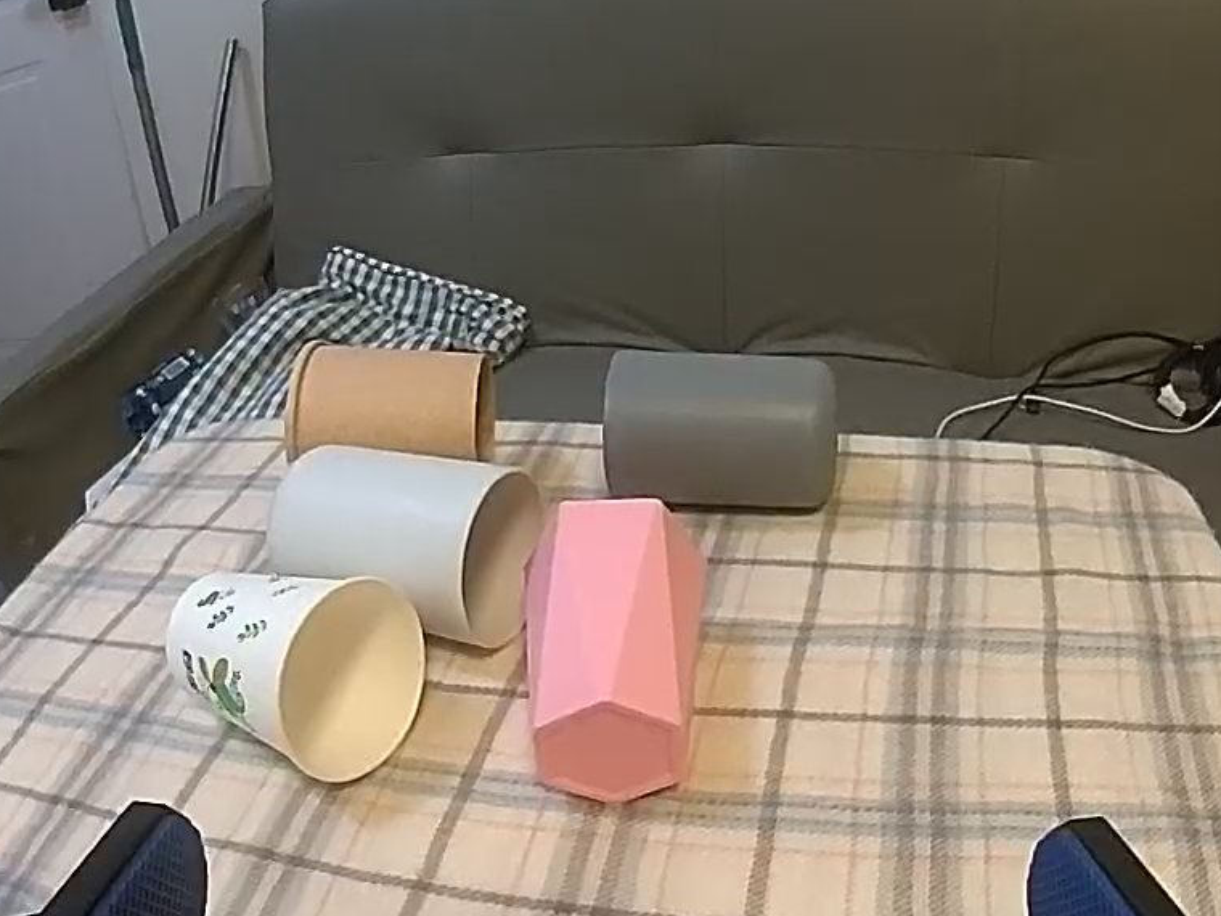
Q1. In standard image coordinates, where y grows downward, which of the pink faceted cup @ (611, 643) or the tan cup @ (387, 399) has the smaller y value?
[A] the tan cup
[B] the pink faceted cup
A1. [A]

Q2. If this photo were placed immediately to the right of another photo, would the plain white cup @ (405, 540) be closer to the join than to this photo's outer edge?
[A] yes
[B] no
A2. [A]

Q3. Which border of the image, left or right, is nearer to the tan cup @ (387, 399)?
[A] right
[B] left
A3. [B]

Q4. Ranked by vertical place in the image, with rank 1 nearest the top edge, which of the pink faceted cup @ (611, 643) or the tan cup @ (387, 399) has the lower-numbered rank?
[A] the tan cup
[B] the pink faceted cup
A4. [A]

